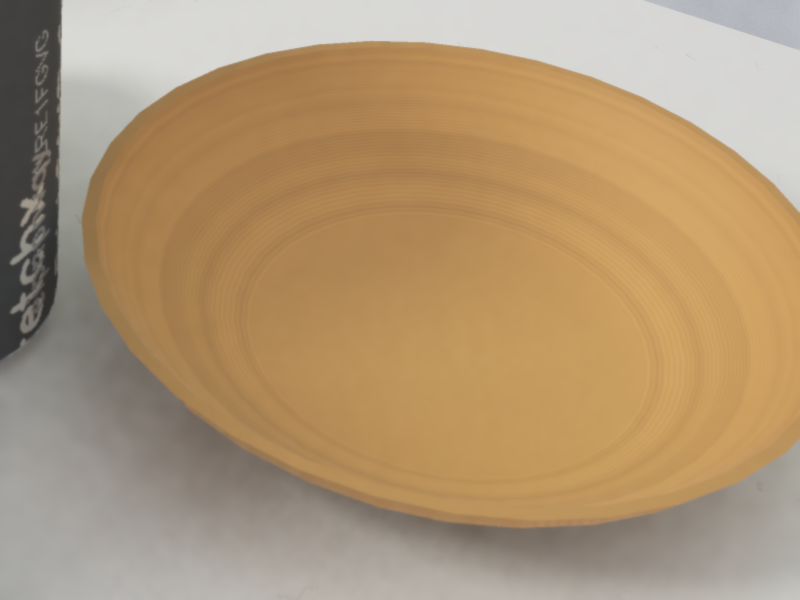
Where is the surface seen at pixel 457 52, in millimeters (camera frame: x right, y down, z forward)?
(15, -63, 418)

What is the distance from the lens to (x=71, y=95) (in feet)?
1.42

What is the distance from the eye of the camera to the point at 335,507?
1.086ft

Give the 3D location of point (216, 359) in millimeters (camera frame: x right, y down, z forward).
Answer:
(-39, 13, 347)

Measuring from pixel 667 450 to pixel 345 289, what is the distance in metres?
0.09

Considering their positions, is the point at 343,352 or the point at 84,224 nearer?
the point at 84,224

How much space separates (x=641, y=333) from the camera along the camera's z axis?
0.38 metres

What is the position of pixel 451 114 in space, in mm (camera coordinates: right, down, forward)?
(13, -48, 418)

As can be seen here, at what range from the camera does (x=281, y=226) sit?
39.2cm

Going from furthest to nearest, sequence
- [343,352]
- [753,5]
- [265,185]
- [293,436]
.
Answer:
[753,5]
[265,185]
[343,352]
[293,436]

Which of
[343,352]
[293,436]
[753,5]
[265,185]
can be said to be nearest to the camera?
[293,436]

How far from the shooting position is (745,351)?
1.199ft

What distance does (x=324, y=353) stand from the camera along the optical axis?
0.36 meters

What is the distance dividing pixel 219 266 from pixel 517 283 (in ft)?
0.24

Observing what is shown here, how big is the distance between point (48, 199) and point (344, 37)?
16.3 cm

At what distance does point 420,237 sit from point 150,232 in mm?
71

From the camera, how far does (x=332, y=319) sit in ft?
1.22

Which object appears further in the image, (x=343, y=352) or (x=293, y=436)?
(x=343, y=352)

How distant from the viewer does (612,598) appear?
1.059 ft

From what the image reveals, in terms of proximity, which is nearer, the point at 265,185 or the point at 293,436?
the point at 293,436

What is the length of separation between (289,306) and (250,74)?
63 millimetres

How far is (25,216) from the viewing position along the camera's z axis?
1.076ft

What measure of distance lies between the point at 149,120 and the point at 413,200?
7.2cm
